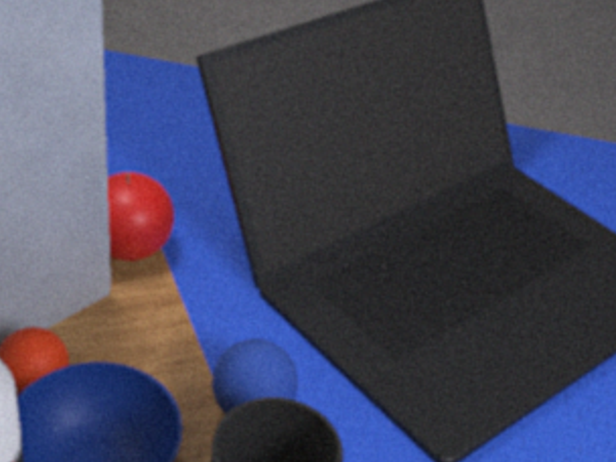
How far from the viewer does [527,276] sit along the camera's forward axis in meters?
0.930

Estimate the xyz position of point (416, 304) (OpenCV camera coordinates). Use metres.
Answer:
(0.096, 0.065, 0.886)

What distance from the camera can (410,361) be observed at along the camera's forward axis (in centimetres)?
83.3

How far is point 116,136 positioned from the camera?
41.77 inches

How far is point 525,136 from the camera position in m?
1.139

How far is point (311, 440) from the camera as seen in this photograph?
27.22 inches

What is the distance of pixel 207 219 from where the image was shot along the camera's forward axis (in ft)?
3.174

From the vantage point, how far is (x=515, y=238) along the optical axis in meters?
0.973

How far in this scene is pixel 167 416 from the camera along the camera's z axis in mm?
732

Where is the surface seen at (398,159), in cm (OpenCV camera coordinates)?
(8.8, -7.1, 96.8)
